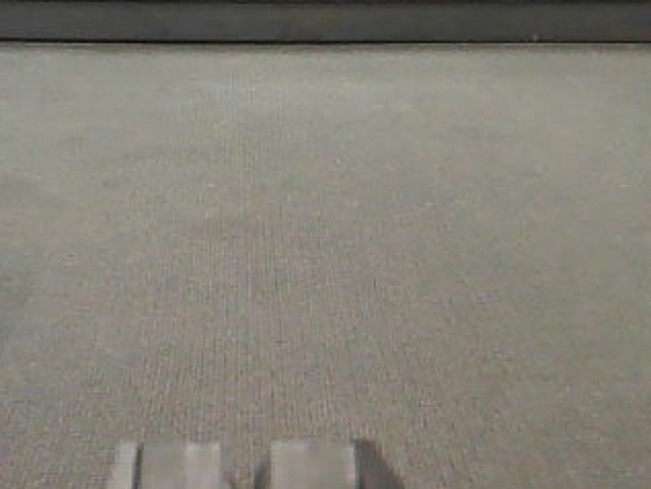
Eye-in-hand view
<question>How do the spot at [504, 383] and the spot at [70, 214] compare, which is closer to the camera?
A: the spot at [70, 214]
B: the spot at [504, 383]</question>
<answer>B</answer>
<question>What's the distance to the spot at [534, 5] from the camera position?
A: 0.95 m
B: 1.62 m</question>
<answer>A</answer>
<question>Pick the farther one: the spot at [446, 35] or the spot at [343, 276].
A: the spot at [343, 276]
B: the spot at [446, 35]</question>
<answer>B</answer>
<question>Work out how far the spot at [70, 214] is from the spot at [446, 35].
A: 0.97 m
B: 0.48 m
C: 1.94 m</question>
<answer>B</answer>
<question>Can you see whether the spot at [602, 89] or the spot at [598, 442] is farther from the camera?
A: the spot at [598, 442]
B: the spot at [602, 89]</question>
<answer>B</answer>
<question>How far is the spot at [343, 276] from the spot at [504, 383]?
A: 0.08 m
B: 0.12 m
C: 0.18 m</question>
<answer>B</answer>
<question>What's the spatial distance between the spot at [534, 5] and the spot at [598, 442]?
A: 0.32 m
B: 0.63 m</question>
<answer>B</answer>
